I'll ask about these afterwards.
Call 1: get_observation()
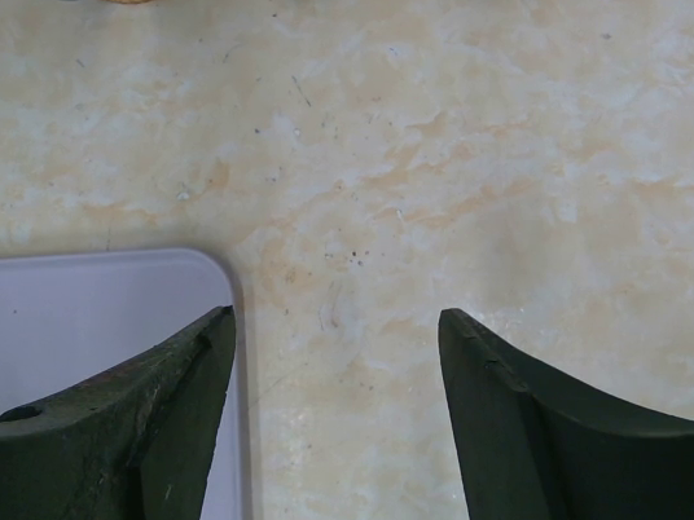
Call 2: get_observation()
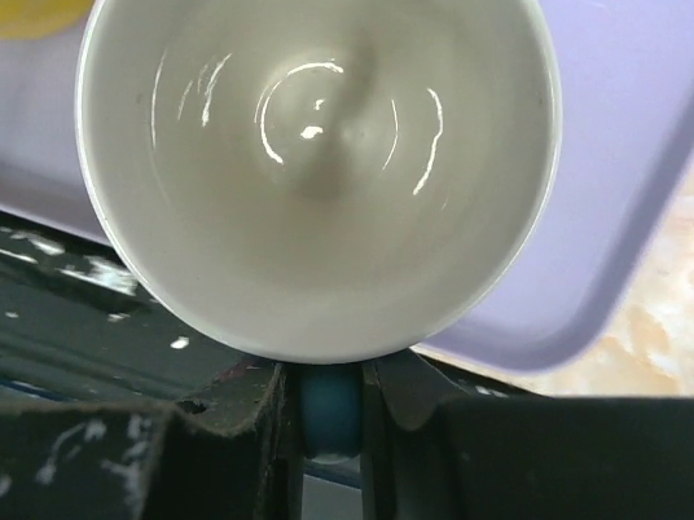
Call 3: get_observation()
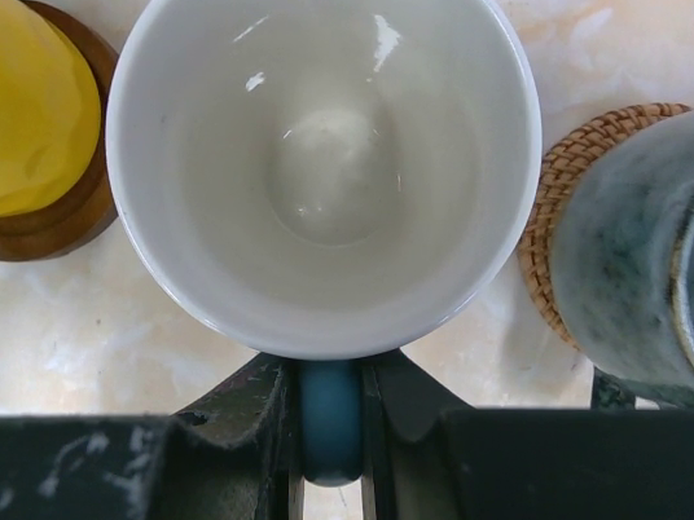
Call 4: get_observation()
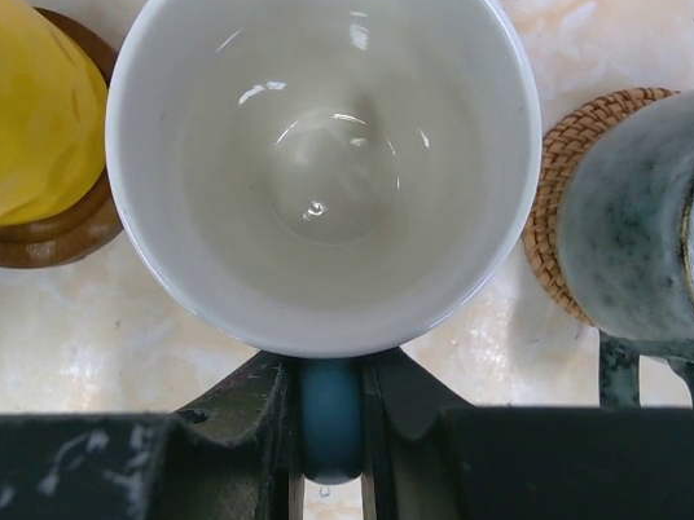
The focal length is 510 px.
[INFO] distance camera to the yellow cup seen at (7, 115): 14 cm
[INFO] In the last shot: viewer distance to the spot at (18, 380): 23 cm
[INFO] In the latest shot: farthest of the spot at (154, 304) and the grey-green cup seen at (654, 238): the spot at (154, 304)
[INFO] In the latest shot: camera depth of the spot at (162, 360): 23 cm
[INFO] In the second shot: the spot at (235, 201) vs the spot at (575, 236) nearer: the spot at (235, 201)
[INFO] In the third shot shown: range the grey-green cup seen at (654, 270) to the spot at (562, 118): 11 cm
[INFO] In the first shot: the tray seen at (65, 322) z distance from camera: 32 cm
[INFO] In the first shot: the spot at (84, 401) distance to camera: 8 cm
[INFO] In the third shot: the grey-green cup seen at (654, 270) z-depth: 12 cm
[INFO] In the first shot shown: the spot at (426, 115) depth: 32 cm
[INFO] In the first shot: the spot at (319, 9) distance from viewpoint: 33 cm
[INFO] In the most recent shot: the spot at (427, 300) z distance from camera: 10 cm
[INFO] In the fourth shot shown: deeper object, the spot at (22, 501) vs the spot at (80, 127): the spot at (80, 127)
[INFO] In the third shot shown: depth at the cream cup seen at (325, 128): 15 cm
